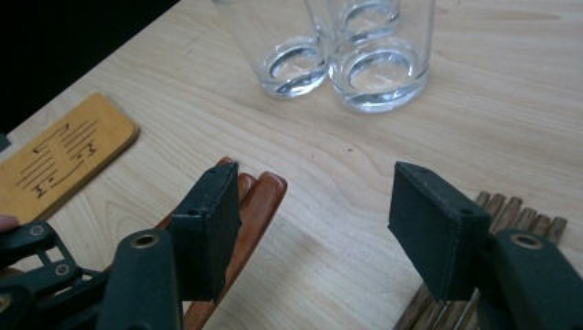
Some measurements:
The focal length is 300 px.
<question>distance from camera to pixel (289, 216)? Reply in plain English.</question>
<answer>6.9 inches from the camera.</answer>
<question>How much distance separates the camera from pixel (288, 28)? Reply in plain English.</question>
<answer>7.7 inches or so.</answer>
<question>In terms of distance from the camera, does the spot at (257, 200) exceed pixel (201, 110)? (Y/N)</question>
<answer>N</answer>
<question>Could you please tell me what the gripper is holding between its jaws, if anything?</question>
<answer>Nothing</answer>
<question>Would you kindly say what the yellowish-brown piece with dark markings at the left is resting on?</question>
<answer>A light wooden table</answer>
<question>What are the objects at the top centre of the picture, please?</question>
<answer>Clear glasses</answer>
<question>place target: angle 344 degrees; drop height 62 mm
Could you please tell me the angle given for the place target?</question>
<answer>344 degrees</answer>
